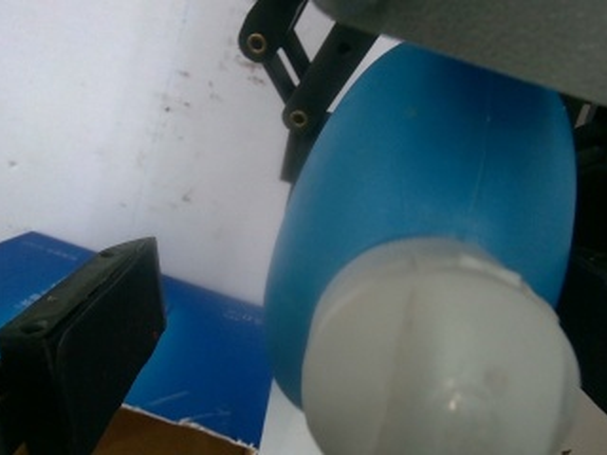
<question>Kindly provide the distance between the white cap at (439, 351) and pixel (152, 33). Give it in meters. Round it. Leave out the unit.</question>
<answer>0.35</answer>
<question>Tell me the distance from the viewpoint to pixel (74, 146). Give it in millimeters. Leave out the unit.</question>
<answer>353</answer>
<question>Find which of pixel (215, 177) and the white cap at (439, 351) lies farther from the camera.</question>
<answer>pixel (215, 177)</answer>
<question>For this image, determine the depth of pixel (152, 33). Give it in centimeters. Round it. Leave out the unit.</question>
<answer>33</answer>
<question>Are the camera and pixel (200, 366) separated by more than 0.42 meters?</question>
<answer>No.</answer>
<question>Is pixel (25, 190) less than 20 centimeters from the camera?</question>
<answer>No.</answer>
